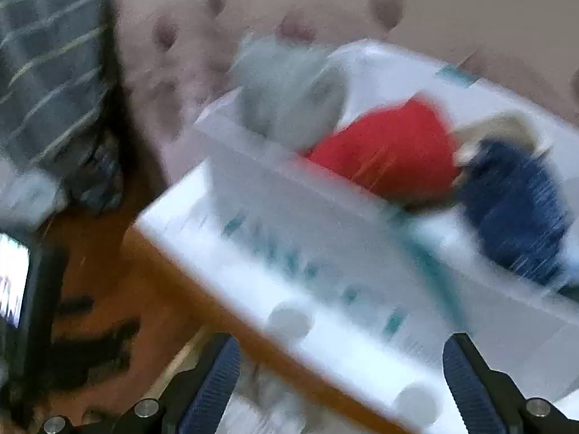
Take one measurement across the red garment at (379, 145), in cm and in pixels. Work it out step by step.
True size ~ 5.8 cm
Opposite edges: (369, 112), (397, 200)
Size in the image = sqrt((397 - 369)**2 + (200 - 112)**2) = 92 px
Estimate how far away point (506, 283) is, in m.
0.15
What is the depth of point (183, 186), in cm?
32.4
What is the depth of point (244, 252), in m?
0.28
